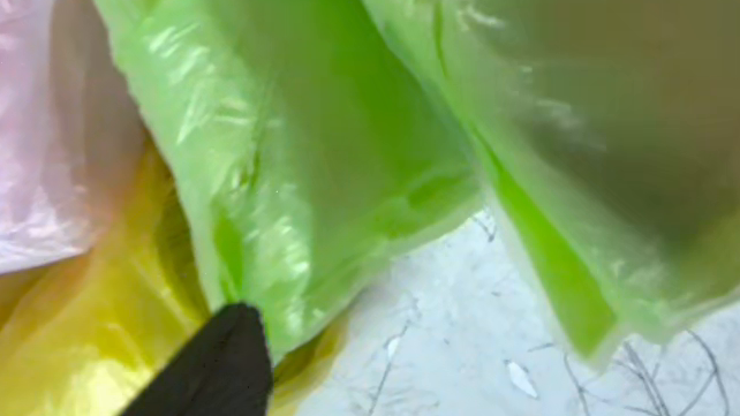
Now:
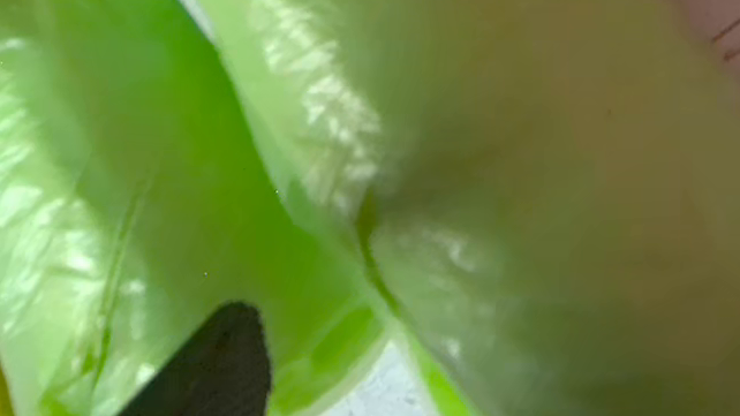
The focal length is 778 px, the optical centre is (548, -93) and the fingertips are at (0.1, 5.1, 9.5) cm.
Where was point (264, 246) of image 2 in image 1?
[370, 99]
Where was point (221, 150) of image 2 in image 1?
[336, 31]
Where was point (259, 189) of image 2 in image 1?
[364, 42]
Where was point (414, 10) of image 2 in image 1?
out of view
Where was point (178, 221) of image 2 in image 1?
[305, 78]
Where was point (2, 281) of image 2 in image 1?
[181, 125]
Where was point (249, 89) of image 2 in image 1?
out of view
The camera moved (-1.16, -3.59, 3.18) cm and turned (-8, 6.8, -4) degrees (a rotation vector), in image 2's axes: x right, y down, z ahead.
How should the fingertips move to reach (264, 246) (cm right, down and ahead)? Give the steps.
Same point in image 1: (370, 99)
Lens distortion: small
With the camera's turn undone = (370, 99) rotated by (8, -6.8, 4) degrees = (266, -25)
Parallax in y = -25 - 246 = -271 px
Pixels from centre = -25 - (-93) = 68 px
Depth = (focal length × move down - pixels from centre × move ahead) / parallax = (778 × (-3.59) - 68 × 3.18) / (-271) = (-2793.02 - 216.24) / (-271) = -3009.26 / (-271) = 11.1 cm
Right of the camera ≈ -4.1 cm
Down from the camera ≈ 4.5 cm
From the fingertips = (right, down, depth) - fingertips = (-4.1, 4.5, 11.1) - (0.1, 5.1, 9.5) = (-4.2, -0.6, 1.6) cm
If I closed now, would that point be between the fingertips? no
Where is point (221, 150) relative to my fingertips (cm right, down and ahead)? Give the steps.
Same point in image 1: (336, 31)
Lens distortion: small
With the camera's turn undone = (336, 31) rotated by (8, -6.8, 4) degrees = (231, -95)
Parallax in y = -95 - 150 = -245 px
Pixels from centre = -95 - (-93) = -2 px
Depth = (focal length × move down - pixels from centre × move ahead) / parallax = (778 × (-3.59) - (-2) × 3.18) / (-245) = (-2793.02 - (-6.36)) / (-245) = -2786.66 / (-245) = 11.4 cm
Right of the camera ≈ -4.8 cm
Down from the camera ≈ 3.3 cm
From the fingertips = (right, down, depth) - fingertips = (-4.8, 3.3, 11.4) - (0.1, 5.1, 9.5) = (-4.9, -1.8, 1.9) cm
If I closed now, would that point be between the fingertips? no
